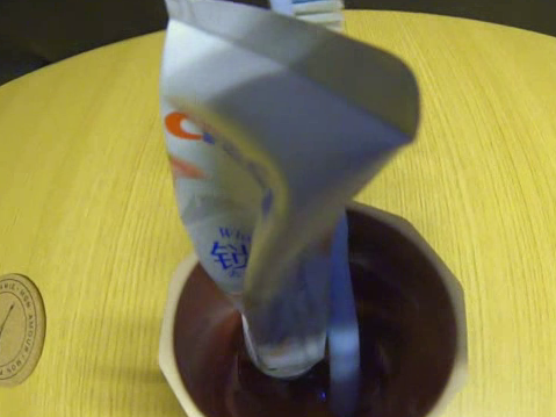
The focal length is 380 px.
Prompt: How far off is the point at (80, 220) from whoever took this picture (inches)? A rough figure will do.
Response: 10 inches.

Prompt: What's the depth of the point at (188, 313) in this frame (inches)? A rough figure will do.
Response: 4 inches.

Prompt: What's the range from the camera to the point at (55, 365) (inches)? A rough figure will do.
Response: 8 inches.

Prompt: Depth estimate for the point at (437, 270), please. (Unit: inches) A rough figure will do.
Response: 3 inches.

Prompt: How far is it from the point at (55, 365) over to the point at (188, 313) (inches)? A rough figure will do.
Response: 7 inches.

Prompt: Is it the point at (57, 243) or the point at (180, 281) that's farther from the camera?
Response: The point at (57, 243).

